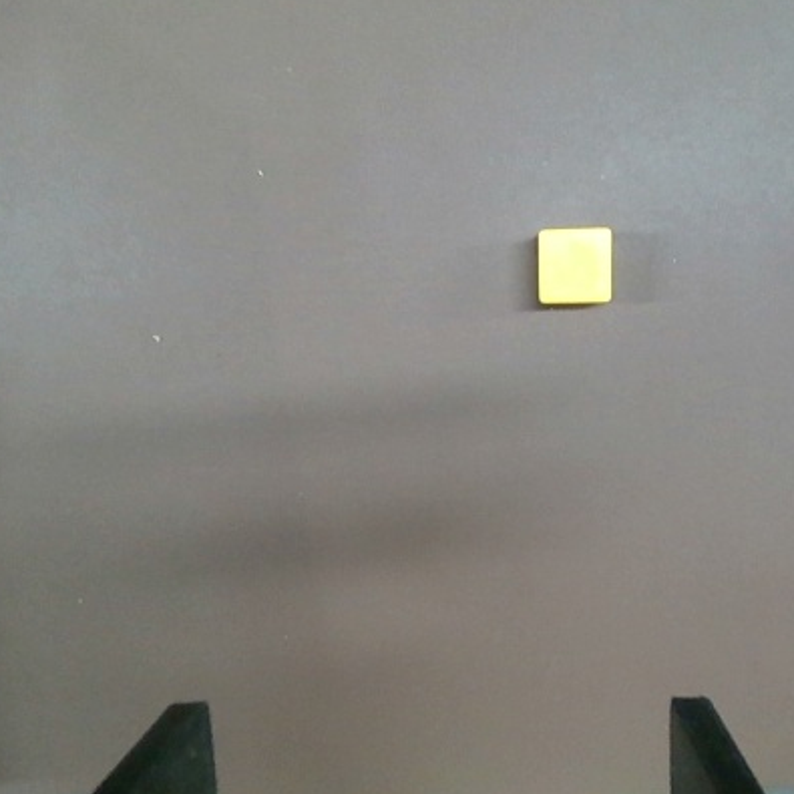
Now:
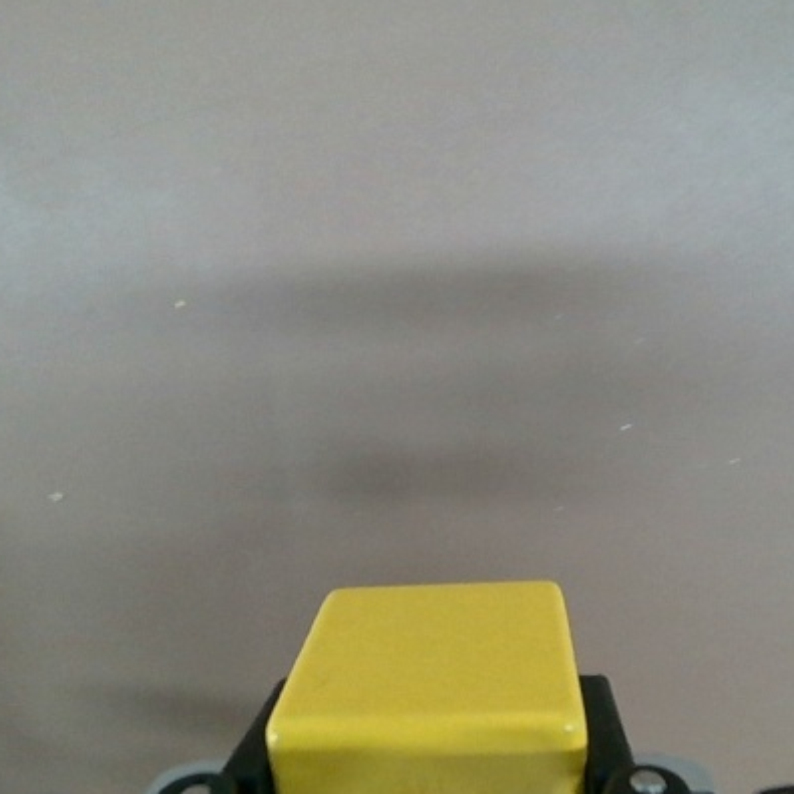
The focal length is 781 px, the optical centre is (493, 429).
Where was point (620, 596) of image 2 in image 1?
[605, 370]
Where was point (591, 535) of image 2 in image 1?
[582, 324]
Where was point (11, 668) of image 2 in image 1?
[113, 494]
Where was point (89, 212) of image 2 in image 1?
[189, 104]
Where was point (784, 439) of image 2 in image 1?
[714, 238]
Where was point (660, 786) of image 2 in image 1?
on the gripper
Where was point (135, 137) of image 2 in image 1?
[226, 45]
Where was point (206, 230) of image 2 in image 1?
[282, 112]
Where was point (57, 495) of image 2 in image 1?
[157, 337]
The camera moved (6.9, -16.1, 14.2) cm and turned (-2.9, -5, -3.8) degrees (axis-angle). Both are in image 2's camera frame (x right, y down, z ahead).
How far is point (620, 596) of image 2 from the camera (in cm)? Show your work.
Same point in image 1: (605, 370)
Lens distortion: small
Corrected for the turn = (605, 370) rotated by (2.9, 5, 3.8) degrees = (681, 339)
Parallax in y = 339 - 596 = -257 px
Pixels from centre = 339 - 429 = -90 px
Depth = (focal length * move down - pixels from centre * move ahead) / parallax = (781 * (-16.1) - (-90) * 14.2) / (-257) = (-12574.1 - (-1278)) / (-257) = -11296.1 / (-257) = 44.0 cm
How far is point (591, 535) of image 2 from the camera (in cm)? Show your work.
Same point in image 1: (582, 324)
Lens distortion: small
Corrected for the turn = (582, 324) rotated by (2.9, 5, 3.8) degrees = (661, 290)
Parallax in y = 290 - 535 = -245 px
Pixels from centre = 290 - 429 = -139 px
Depth = (focal length * move down - pixels from centre * move ahead) / parallax = (781 * (-16.1) - (-139) * 14.2) / (-245) = (-12574.1 - (-1973.8)) / (-245) = -10600.3 / (-245) = 43.3 cm
